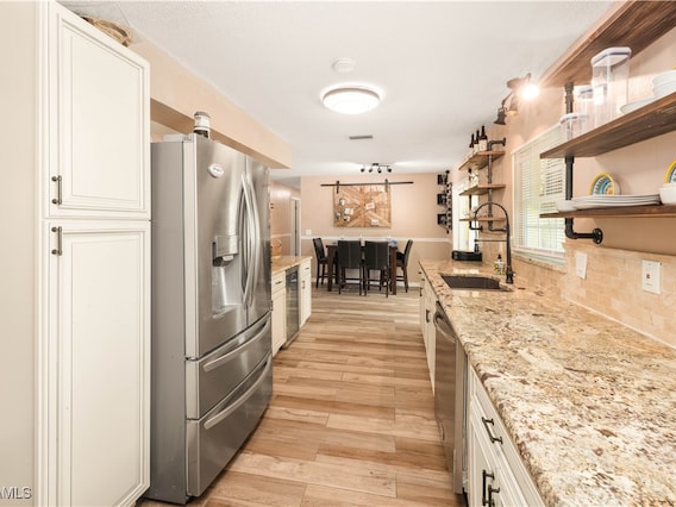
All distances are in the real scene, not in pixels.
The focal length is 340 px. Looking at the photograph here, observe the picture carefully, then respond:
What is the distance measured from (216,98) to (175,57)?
508 millimetres

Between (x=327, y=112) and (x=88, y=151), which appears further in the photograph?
(x=327, y=112)

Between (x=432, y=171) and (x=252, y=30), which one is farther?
(x=432, y=171)

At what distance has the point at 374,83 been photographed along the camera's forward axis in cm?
245

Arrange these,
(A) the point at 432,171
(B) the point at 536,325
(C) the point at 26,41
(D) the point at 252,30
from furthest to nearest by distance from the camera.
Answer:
1. (A) the point at 432,171
2. (D) the point at 252,30
3. (B) the point at 536,325
4. (C) the point at 26,41

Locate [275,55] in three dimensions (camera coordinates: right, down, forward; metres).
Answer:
(-0.37, -1.15, 1.99)

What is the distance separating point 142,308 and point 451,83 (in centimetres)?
242

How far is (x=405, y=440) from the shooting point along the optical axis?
80.9 inches

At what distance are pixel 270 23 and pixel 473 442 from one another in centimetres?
202

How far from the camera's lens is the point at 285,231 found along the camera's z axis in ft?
26.3

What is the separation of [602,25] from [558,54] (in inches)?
34.8

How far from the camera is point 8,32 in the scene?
106 centimetres

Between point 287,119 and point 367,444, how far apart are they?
2782 millimetres

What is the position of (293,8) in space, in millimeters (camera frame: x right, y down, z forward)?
(-204, -1109, 1553)

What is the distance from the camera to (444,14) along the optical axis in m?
1.63

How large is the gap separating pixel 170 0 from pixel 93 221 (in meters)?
1.06

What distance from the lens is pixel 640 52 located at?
53.0 inches

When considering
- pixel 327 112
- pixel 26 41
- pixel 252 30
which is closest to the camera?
pixel 26 41

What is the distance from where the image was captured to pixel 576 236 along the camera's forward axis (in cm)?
164

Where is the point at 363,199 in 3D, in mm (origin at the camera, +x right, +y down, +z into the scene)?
(535, -1150, 7309)

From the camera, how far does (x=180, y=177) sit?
1511mm

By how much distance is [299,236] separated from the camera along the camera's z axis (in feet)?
26.7

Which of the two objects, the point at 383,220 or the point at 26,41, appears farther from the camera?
the point at 383,220
